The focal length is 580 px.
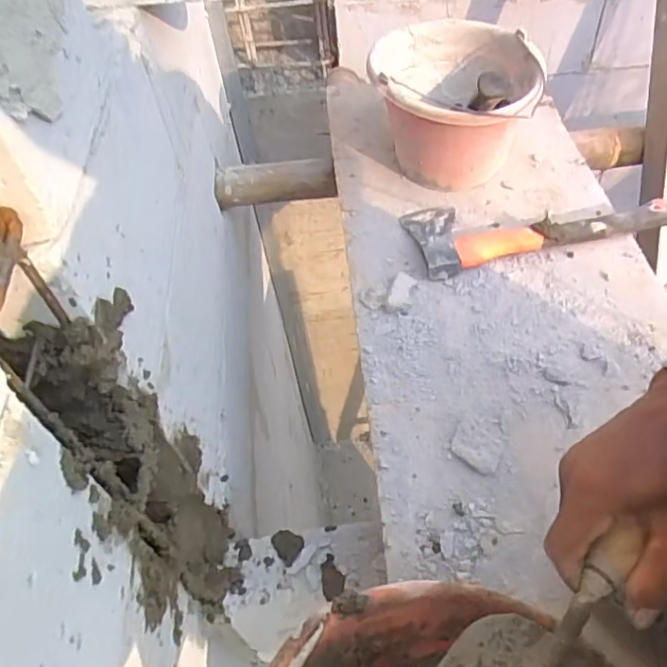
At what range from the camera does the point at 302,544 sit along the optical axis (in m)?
0.683

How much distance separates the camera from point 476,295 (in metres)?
0.697

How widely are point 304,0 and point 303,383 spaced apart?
1426 millimetres

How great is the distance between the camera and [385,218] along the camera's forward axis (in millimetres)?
803

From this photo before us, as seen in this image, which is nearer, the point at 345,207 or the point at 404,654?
the point at 404,654

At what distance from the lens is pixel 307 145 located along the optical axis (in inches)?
57.49

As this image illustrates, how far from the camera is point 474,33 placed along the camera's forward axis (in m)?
0.800

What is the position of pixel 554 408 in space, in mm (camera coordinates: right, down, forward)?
(231, 78, 593)

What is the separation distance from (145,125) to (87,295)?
314 mm

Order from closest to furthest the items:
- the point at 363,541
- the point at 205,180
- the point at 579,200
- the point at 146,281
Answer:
the point at 146,281 < the point at 363,541 < the point at 579,200 < the point at 205,180

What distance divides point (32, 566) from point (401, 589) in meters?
0.220

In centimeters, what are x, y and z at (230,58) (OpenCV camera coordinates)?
(-24.2, -65.3, 135.8)

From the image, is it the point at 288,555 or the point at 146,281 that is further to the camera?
the point at 288,555

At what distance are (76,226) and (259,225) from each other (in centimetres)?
123.9

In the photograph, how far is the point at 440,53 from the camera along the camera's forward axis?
0.833 metres

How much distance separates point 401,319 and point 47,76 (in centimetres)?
42.2

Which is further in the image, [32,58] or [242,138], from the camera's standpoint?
[242,138]

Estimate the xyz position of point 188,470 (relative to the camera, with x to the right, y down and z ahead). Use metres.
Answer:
(-0.148, 0.141, 0.636)

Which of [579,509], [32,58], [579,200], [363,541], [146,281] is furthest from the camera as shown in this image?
[579,200]

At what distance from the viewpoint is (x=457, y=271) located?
707 millimetres

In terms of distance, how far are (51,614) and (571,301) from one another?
0.578 meters

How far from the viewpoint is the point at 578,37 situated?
122.3 cm

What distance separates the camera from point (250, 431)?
1.095 m
